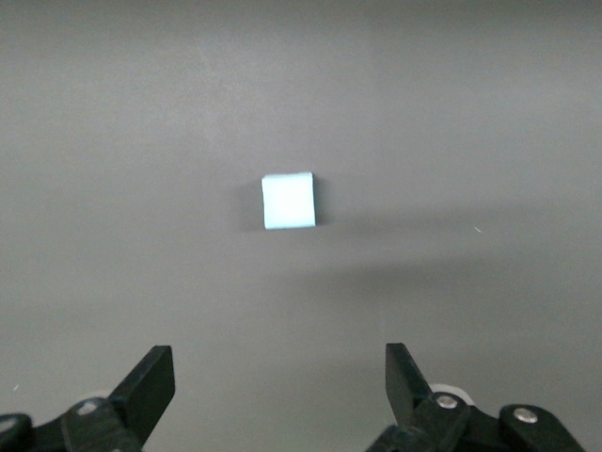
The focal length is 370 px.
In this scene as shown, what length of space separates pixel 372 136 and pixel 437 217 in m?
0.142

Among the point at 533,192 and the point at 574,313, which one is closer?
the point at 533,192

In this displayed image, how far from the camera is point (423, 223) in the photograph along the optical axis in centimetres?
49.7

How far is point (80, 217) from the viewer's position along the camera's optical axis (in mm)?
495

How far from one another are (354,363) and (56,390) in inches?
17.91

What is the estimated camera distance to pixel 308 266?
0.511 m

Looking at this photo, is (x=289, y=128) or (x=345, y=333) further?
(x=345, y=333)

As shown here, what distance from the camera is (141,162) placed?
47.9cm

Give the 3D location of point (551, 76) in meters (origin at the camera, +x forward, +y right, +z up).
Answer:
(0.457, 0.313, 0.194)

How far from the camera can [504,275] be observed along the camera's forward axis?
513 millimetres

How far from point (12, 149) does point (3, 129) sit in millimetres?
26

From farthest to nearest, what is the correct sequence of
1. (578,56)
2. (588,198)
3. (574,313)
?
(574,313) → (588,198) → (578,56)

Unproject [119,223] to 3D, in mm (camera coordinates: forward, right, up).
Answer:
(497, -252, 9)

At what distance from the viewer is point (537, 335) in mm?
533

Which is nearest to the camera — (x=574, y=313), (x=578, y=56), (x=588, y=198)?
(x=578, y=56)

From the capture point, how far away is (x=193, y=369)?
0.545 m

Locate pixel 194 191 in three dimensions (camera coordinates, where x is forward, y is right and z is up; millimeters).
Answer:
(488, -147, 51)

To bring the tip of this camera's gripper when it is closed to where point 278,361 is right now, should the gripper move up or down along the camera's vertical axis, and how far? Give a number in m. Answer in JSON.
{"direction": "down", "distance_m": 0.133}

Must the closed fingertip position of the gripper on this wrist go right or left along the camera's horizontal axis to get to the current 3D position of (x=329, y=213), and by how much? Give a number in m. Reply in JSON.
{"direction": "right", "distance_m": 0.045}

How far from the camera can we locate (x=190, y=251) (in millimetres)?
506

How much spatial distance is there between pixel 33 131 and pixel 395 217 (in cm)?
49.0

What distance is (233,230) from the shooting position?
500 mm

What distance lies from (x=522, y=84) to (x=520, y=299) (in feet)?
0.966

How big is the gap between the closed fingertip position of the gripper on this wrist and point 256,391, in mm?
434

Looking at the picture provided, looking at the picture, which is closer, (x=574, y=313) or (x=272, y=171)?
(x=272, y=171)

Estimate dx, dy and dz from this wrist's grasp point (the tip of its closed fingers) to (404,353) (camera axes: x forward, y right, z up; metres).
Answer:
(-0.026, 0.049, 0.015)

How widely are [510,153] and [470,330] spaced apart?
255mm
